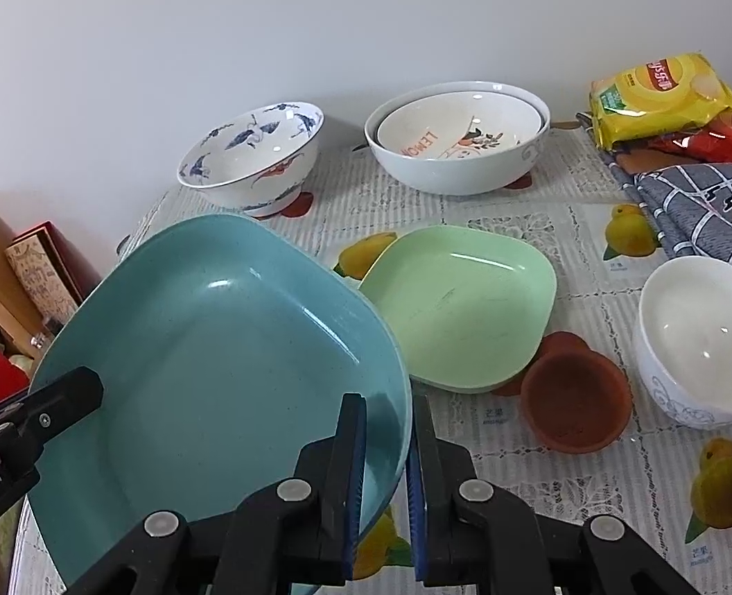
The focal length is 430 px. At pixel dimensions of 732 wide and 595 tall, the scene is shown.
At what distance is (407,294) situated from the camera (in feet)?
1.15

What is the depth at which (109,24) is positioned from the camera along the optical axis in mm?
416

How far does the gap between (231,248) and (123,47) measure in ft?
1.69

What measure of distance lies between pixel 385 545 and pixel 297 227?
326mm

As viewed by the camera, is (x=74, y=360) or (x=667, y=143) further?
(x=667, y=143)

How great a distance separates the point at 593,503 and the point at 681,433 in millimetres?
82

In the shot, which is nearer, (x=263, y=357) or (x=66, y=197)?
(x=263, y=357)

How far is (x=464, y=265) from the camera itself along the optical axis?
1.171 feet

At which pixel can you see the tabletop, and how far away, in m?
(630, 486), 0.208 m

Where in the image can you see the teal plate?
[224,376]

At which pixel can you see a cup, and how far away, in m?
(577, 400), 0.239 m

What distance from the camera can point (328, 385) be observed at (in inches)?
5.37

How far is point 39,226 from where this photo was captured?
2.146 feet

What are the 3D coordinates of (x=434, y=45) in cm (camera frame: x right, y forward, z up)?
(8.0, 45.3, 30.8)

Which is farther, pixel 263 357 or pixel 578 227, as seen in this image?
pixel 578 227

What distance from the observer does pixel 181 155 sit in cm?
57.2

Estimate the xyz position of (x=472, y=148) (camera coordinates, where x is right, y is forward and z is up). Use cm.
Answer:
(12.0, 45.7, 17.0)

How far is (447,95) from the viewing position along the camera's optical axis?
0.47 m

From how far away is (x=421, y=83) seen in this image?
0.49 m

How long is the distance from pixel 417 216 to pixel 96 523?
371 millimetres
